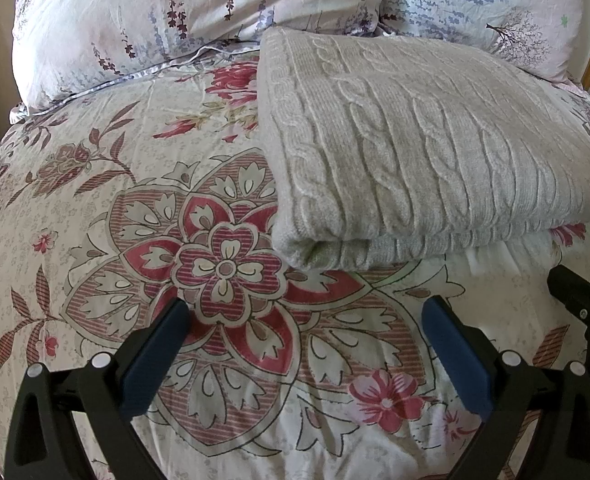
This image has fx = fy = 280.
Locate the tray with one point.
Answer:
I'd need a view that shows the tray, and this one doesn't.
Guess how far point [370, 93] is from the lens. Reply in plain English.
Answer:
Seen from the camera, point [370, 93] lies at a depth of 10.6 cm.
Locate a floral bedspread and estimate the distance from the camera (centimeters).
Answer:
[126, 245], 13.4 cm
